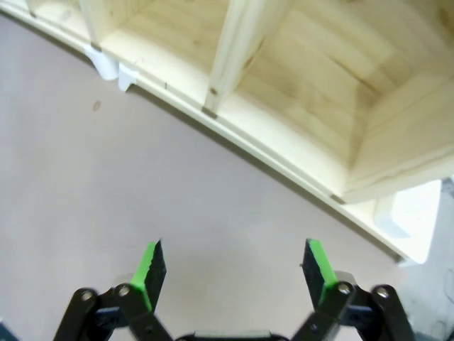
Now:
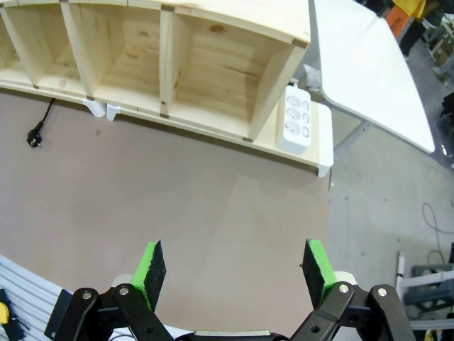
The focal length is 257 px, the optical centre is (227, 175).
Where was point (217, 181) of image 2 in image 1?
[264, 246]
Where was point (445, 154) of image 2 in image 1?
out of view
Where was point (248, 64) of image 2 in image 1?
[372, 69]
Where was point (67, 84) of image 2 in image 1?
[71, 18]
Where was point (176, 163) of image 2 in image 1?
[207, 197]
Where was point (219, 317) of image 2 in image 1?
out of view
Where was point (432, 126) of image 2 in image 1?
out of view
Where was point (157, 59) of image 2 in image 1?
[225, 10]
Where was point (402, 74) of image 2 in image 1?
out of view
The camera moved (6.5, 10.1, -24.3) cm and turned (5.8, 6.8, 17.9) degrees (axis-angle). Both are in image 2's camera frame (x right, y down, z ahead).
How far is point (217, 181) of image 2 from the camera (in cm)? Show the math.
Same point in image 1: (264, 246)
Lens distortion: small
With the camera's turn undone = (264, 246) rotated by (-5.8, -6.8, -17.9) degrees = (259, 263)
Parallax in y = 263 - 181 = 82 px
Pixels from centre = 263 - 175 = 88 px
Depth = (focal length * move down - pixels from centre * move ahead) / parallax = (257 * 10.1 - 88 * (-24.3)) / 82 = (2595.7 - (-2138.4)) / 82 = 4734.1 / 82 = 57.7 cm
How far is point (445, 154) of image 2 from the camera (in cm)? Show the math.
Same point in image 1: out of view, so can't triangulate
Estimated depth: about 225.5 cm
